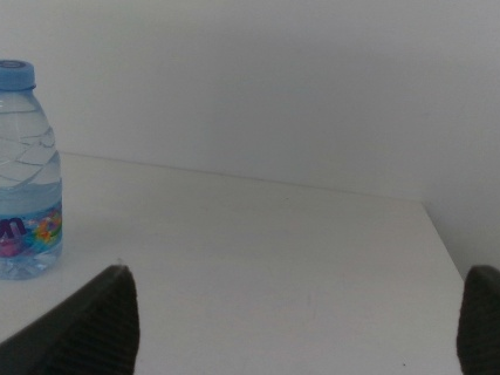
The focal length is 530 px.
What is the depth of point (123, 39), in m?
0.597
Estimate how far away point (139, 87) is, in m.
0.618
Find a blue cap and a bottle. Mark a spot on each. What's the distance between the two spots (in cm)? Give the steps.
Blue cap: pixel (9, 74), depth ≈ 36.7 cm
Bottle: pixel (12, 154), depth ≈ 37.9 cm
Difference across the image ≈ 5.5 cm
Depth difference = 37.9 − 36.7 = 1.2 cm
Distance = √(difference across the image² + depth difference²) = √(5.5² + 1.2²) = 5.6 cm
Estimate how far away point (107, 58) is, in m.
0.605
